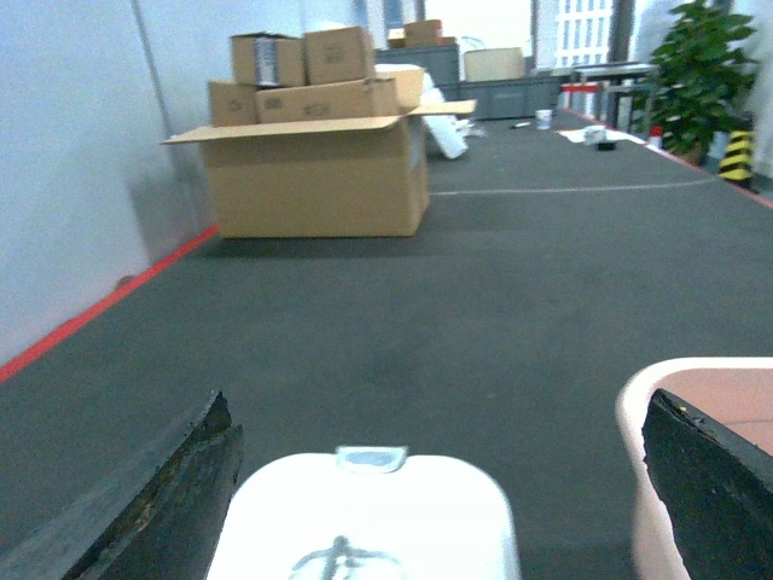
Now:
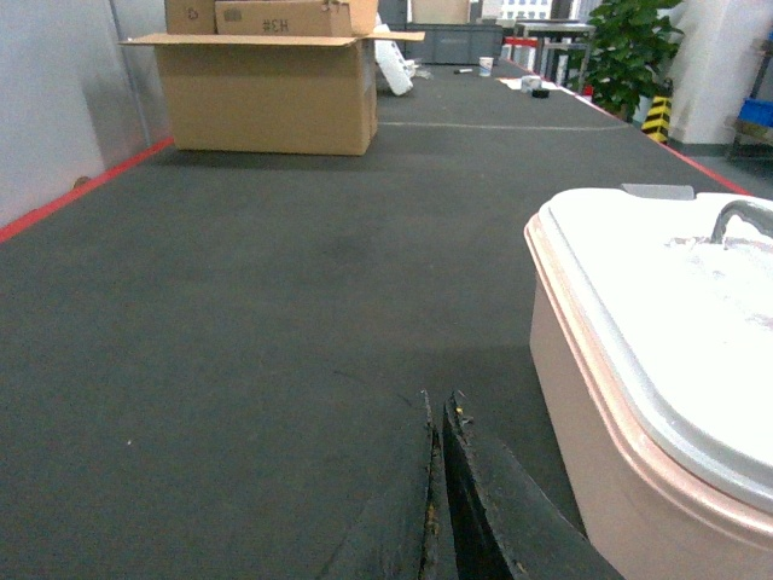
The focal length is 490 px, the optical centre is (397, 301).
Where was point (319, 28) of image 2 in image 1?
[361, 108]
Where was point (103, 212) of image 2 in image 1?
[134, 321]
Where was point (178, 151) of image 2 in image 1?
[223, 240]
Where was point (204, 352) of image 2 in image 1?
hidden
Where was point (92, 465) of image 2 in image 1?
out of view
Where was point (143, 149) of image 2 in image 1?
[190, 238]
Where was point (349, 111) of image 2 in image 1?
[396, 191]
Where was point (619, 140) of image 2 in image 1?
[706, 199]
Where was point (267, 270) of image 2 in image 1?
[294, 402]
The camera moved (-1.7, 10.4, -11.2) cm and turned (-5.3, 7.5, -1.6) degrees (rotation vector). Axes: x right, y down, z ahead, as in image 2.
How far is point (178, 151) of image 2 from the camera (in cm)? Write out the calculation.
In image 1: (223, 240)
Lens distortion: small
Corrected for the turn = (223, 240) rotated by (5.3, -7.5, 1.6) degrees = (146, 182)
Parallax in x = 146 - 178 = -32 px
Pixels from centre = 146 - 397 = -251 px
Depth = (focal length × move right - pixels from centre × move ahead) / parallax = (490 × (-1.7) - (-251) × (-11.2)) / (-32) = (-833 - 2811.2) / (-32) = -3644.2 / (-32) = 113.9 cm
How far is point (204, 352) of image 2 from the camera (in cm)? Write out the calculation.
In image 1: hidden, so can't triangulate
Depth ≈ 50.2 cm
